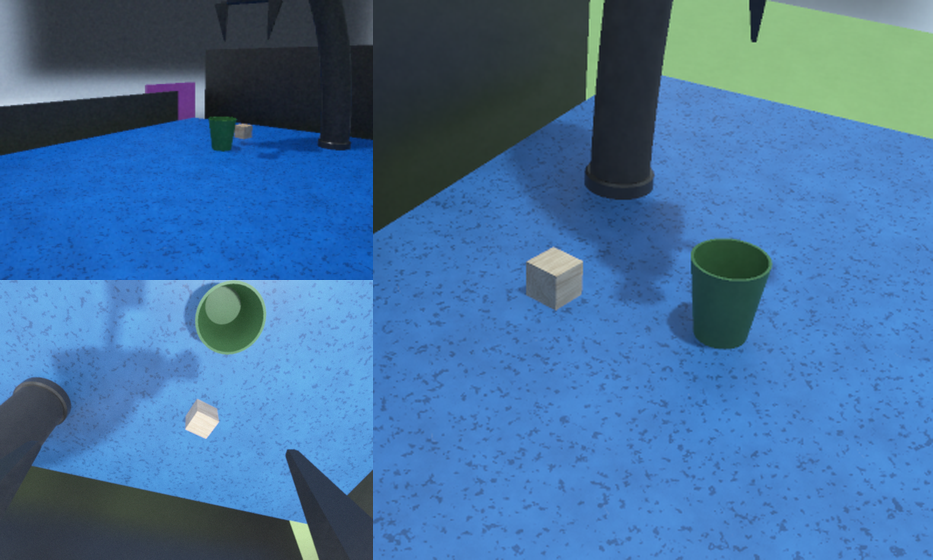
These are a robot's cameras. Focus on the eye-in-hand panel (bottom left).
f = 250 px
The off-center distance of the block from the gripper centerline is 3.1 centimeters to the right.
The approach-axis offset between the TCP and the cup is 29.2 centimeters.
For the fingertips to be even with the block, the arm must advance 24.9 centimeters.
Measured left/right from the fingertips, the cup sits 6.7 centimeters to the right.
